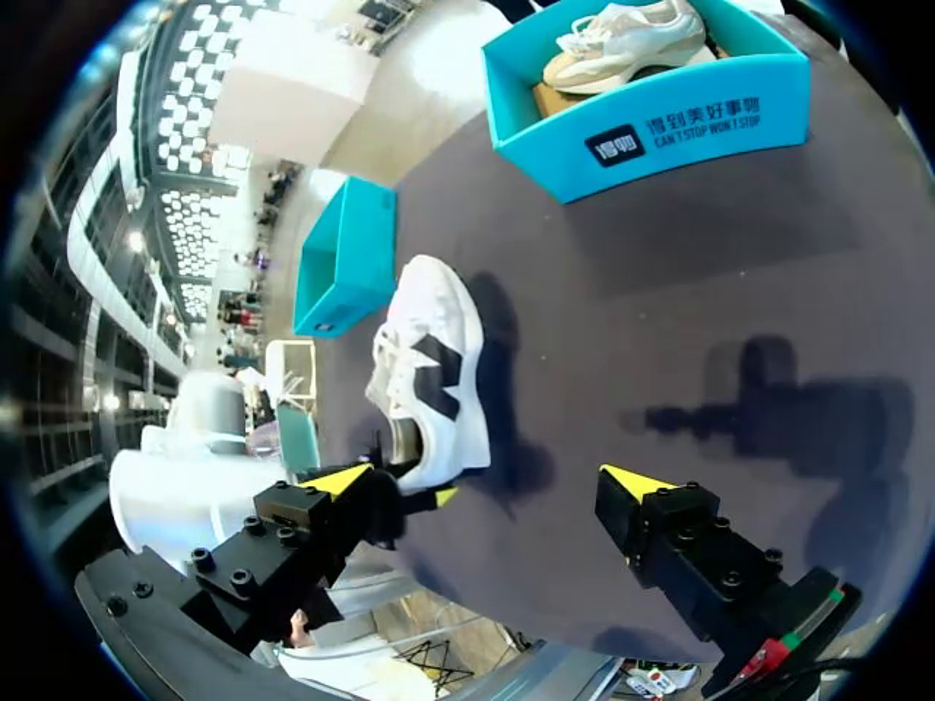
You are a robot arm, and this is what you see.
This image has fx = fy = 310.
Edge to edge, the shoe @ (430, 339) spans 12.3 centimeters.
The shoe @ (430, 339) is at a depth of 34.2 centimeters.
